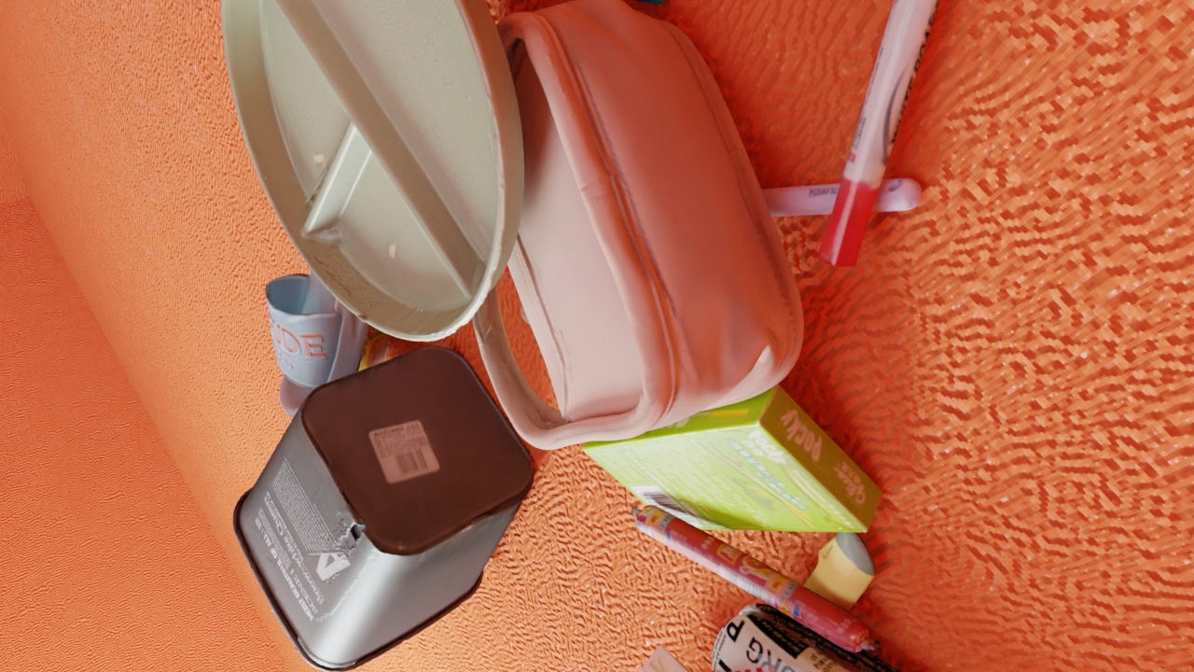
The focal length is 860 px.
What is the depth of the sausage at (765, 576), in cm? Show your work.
Edge pixels: (634, 508), (875, 647)
Real size ≈ 15.3 cm
Size in pixels = √((875 − 634)² + (647 − 508)²) = 278 px
Distance = focal length × real size ÷ size in pixels = 860 × 15.3 ÷ 278 = 47.3 cm
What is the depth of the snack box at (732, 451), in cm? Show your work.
Edge pixels: (587, 455), (853, 461)
Real size ≈ 14.4 cm
Size in pixels = √((853 − 587)² + (461 − 455)²) = 266 px
Distance = focal length × real size ÷ size in pixels = 860 × 14.4 ÷ 266 = 46.6 cm
